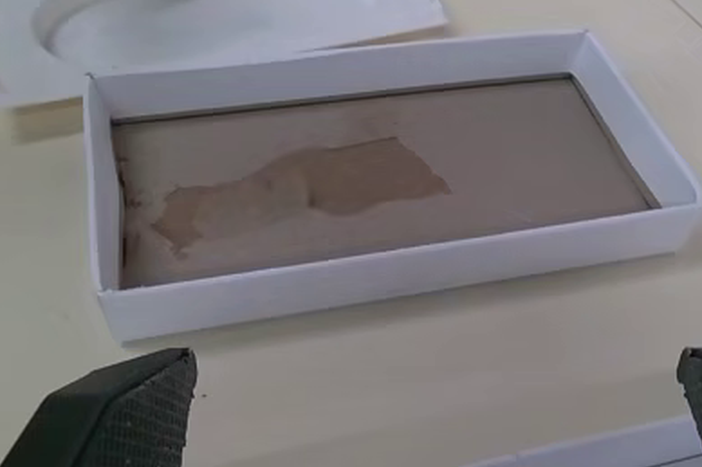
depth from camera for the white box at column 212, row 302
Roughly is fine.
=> Around 194 millimeters.
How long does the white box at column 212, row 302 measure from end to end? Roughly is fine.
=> Around 191 millimeters.
